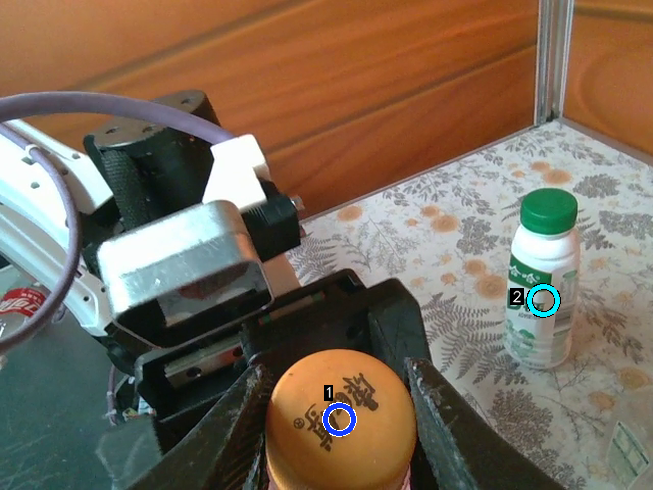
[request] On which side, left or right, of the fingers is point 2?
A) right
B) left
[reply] A
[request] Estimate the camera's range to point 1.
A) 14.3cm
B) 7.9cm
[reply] B
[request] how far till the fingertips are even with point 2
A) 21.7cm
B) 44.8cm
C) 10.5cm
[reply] A
